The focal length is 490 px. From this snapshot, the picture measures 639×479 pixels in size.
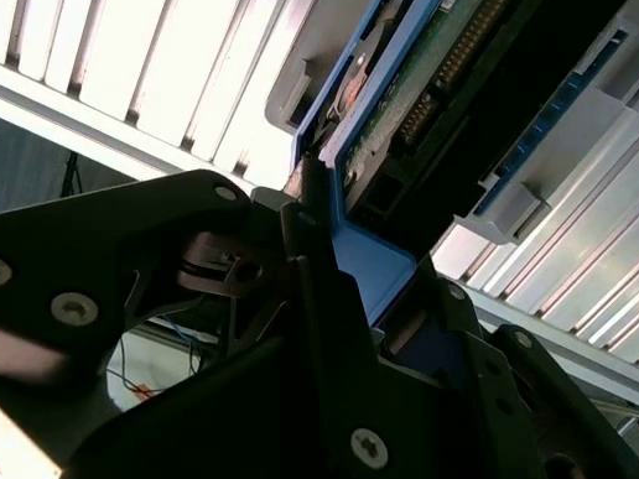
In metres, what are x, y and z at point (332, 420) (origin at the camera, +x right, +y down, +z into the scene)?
(0.002, 0.024, 0.066)

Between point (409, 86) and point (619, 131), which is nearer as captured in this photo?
point (409, 86)

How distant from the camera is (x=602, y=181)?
35.4cm

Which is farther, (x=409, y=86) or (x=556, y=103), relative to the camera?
(x=556, y=103)

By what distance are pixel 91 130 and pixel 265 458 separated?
33.1 centimetres

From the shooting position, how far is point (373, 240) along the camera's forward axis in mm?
122

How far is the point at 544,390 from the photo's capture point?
0.349ft

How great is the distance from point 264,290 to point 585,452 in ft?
0.238

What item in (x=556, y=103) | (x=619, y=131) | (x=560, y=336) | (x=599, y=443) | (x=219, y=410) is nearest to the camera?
(x=219, y=410)

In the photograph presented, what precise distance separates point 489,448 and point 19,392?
2.68 inches

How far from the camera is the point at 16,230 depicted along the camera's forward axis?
0.076 m

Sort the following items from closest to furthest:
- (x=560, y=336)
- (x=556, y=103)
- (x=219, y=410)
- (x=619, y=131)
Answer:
(x=219, y=410) < (x=556, y=103) < (x=619, y=131) < (x=560, y=336)

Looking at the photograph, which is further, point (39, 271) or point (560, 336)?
point (560, 336)

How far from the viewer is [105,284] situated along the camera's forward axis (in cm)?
7.4

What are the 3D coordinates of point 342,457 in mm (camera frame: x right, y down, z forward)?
(3, 28, 61)

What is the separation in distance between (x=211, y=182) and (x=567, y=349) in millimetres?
429

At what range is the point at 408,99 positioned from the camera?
12.2 cm

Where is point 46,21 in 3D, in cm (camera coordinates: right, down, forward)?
(-16.9, -13.5, 30.1)

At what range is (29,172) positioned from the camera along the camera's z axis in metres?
1.235

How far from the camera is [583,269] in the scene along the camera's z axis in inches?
15.44

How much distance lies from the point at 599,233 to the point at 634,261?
44 millimetres

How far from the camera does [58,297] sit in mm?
69

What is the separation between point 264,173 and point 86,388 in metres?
0.292
